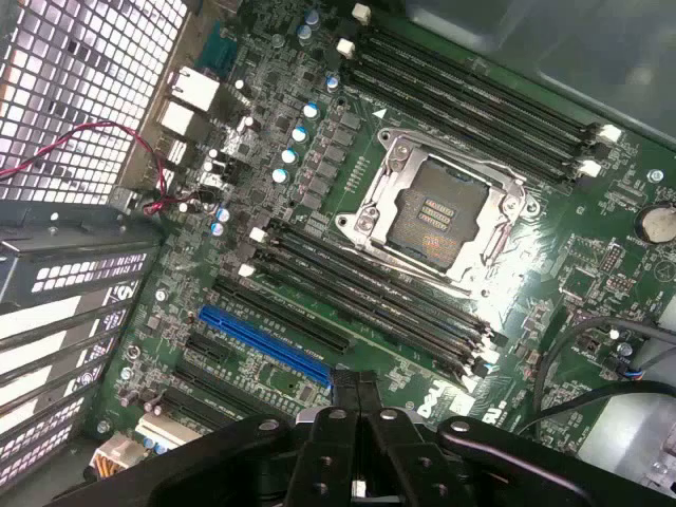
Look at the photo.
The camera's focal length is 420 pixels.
Give me the direct distance from the spot at <292, 184> to the spot at <496, 464>. I need it in inches. Answer: 9.9
Is the spot at <496, 464> or the spot at <265, 15> the nearer one? Answer: spot at <496, 464>
what depth is the spot at <292, 184> at
I need it in inches. Answer: 12.2
What is the distance between the camera and the spot at <423, 318> (inches)? Answer: 12.1
What's the distance from my viewpoint to the spot at <311, 380> (inches)? Answer: 12.6
